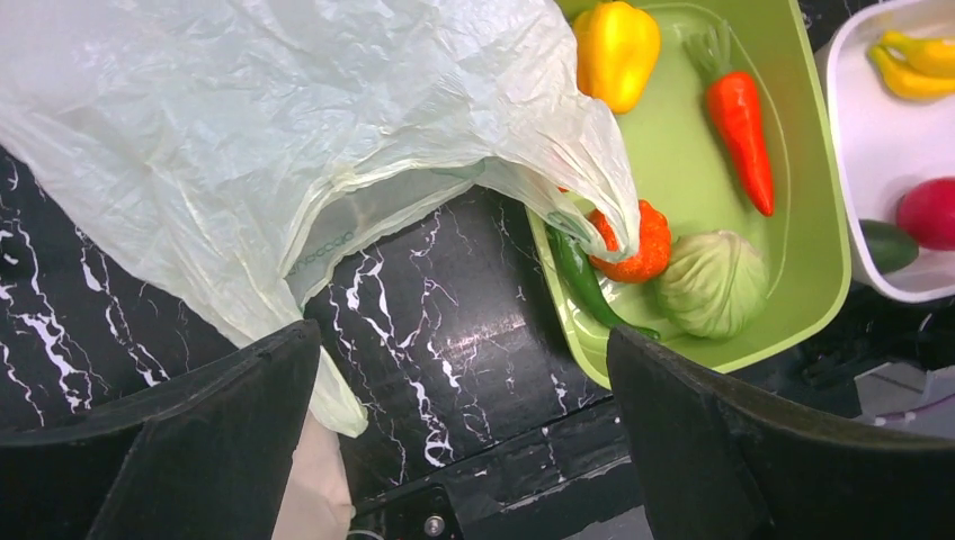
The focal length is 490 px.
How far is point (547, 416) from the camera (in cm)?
48.8
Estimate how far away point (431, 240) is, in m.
0.461
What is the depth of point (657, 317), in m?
0.492
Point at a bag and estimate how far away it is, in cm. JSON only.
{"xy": [282, 113], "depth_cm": 31.1}
